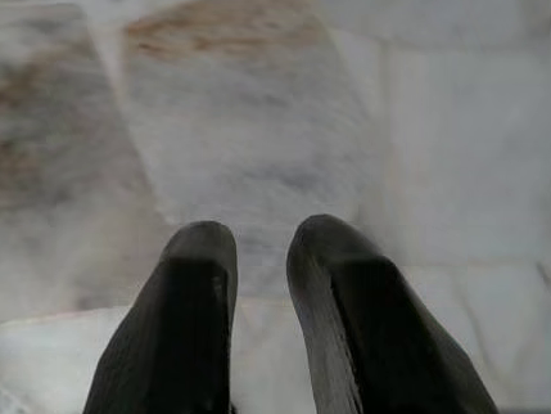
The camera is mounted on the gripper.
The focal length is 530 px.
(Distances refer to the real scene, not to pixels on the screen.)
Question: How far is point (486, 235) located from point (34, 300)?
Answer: 654 mm

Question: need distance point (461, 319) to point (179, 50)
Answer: 575 mm

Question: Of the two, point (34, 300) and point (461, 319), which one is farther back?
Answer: Point (461, 319)

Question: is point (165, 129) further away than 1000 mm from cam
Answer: No

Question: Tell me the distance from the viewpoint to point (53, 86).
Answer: 720 mm

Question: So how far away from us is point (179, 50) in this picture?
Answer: 767 mm

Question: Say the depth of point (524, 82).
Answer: 871 mm

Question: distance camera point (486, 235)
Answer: 825 mm

